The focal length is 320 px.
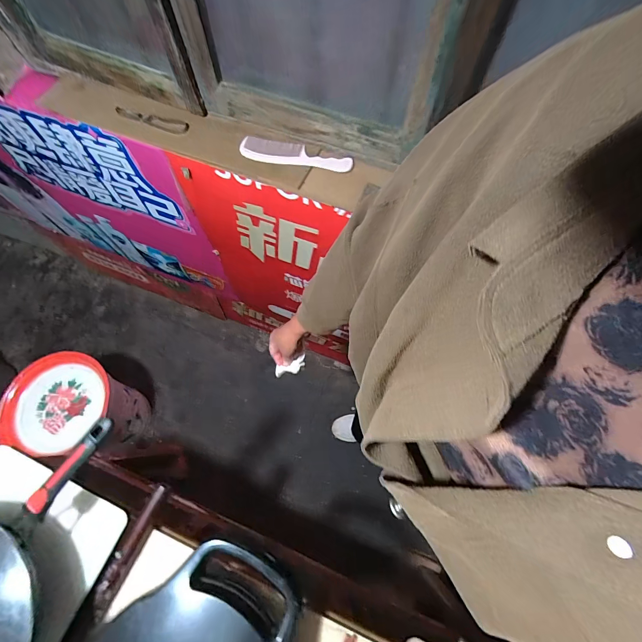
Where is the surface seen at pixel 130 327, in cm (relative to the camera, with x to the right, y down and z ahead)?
(-88.6, 3.3, 148.2)

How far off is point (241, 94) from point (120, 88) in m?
0.29

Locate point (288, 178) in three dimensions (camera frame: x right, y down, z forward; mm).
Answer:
(-59, -258, 576)

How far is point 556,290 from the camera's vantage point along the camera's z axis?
0.16 metres

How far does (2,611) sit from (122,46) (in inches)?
37.25

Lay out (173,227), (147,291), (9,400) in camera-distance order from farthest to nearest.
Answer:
(147,291)
(9,400)
(173,227)

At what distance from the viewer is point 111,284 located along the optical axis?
61.20 inches

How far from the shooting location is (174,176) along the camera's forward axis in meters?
0.69

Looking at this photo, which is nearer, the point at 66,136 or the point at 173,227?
the point at 66,136

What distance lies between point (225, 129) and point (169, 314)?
1.10 meters

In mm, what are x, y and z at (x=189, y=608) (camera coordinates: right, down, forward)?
(-179, 394, 436)

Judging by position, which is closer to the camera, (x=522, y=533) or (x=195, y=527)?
(x=522, y=533)

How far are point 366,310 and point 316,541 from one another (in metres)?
1.12

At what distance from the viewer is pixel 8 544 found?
17.18 inches

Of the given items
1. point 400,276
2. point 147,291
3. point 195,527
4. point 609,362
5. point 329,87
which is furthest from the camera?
point 147,291

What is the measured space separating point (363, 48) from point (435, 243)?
478 millimetres

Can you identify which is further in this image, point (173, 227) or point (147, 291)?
point (147, 291)

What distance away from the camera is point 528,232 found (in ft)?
0.49

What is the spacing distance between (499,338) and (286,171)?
525mm

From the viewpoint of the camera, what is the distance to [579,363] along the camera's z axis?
0.592 ft

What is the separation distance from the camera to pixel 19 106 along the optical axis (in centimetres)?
68.8

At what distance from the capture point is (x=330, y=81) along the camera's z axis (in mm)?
596

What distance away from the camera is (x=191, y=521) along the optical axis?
2.280 ft
